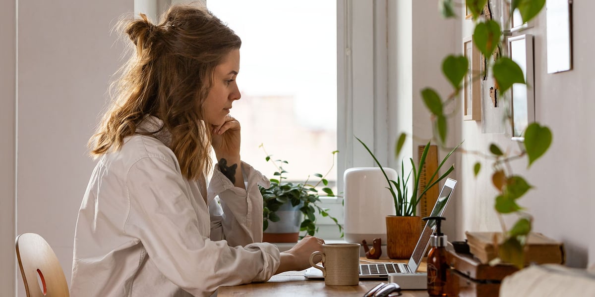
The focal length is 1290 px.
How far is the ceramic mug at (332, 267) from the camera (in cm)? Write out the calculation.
Endpoints: (309, 262), (359, 262)
Real size ≈ 11.9 cm
Size in pixels = 359 − 309 = 50 px
Distance from the camera = focal length × real size ÷ size in pixels = 1290 × 11.9 ÷ 50 = 307.0 cm
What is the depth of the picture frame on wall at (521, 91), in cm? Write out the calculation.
Endpoints: (518, 35), (522, 139)
Real size ≈ 23.2 cm
Size in pixels = √((522 − 518)² + (139 − 35)²) = 104 px
Distance from the camera = focal length × real size ÷ size in pixels = 1290 × 23.2 ÷ 104 = 287.8 cm
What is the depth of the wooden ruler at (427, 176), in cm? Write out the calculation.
Endpoints: (423, 145), (425, 216)
Real size ≈ 20.2 cm
Size in pixels = √((425 − 423)² + (216 − 145)²) = 71 px
Distance from the camera = focal length × real size ÷ size in pixels = 1290 × 20.2 ÷ 71 = 367.0 cm
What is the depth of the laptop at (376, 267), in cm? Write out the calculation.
Endpoints: (306, 278), (456, 181)
Real size ≈ 44.8 cm
Size in pixels = √((456 − 306)² + (278 − 181)²) = 179 px
Distance from the camera = focal length × real size ÷ size in pixels = 1290 × 44.8 ÷ 179 = 322.9 cm
